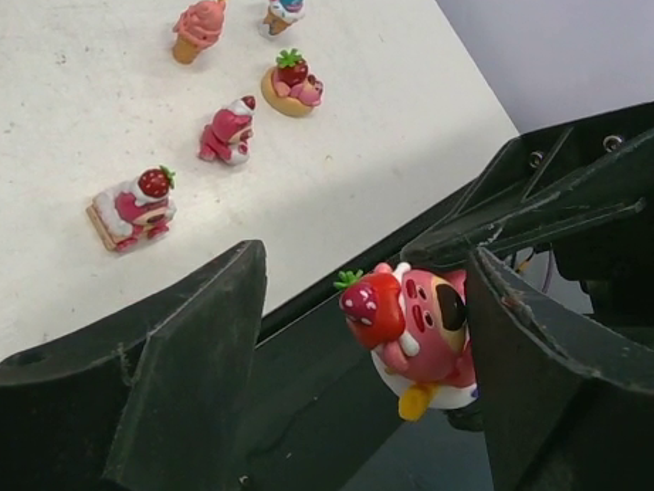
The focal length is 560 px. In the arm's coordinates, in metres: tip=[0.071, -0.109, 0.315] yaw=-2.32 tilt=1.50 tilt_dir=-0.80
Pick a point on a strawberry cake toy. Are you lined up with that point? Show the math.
Strawberry cake toy: pixel (134, 210)
Spot straight below the gripper: (62, 427)
Offset right in the image ≈ -0.007 m, after correcting for the viewing angle (in raw pixels, the point is right of the landing spot)
Offset up in the image ≈ 0.135 m
Image right, in the arm's axes = (cos(yaw), sin(yaw)) = (cos(-2.32), sin(-2.32)) = (-0.681, -0.732)
Image up, in the arm's axes = (-sin(yaw), cos(yaw)) = (0.732, -0.681)
Move = offset right × image right + offset up × image up = -0.007 × (-0.681, -0.732) + 0.135 × (0.732, -0.681) = (0.104, -0.087) m
Target = tip + move = (0.071, -0.109) + (0.104, -0.087) = (0.175, -0.196) m
Distance to move = √(0.104² + (-0.087)²) = 0.136 m
Lined up (within 0.02 m)? 0.136 ≥ 0.02, so no
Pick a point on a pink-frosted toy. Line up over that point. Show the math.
Pink-frosted toy: pixel (224, 136)
Spot straight below the gripper: (62, 427)
Offset right in the image ≈ 0.048 m
Offset up in the image ≈ 0.238 m
Image right, in the arm's axes = (cos(yaw), sin(yaw)) = (cos(-2.32), sin(-2.32)) = (-0.681, -0.732)
Image up, in the arm's axes = (-sin(yaw), cos(yaw)) = (0.732, -0.681)
Move = offset right × image right + offset up × image up = 0.048 × (-0.681, -0.732) + 0.238 × (0.732, -0.681) = (0.142, -0.197) m
Target = tip + move = (0.071, -0.109) + (0.142, -0.197) = (0.213, -0.306) m
Distance to move = √(0.142² + (-0.197)²) = 0.243 m
Lined up already (within 0.02 m)? 0.243 ≥ 0.02, so no
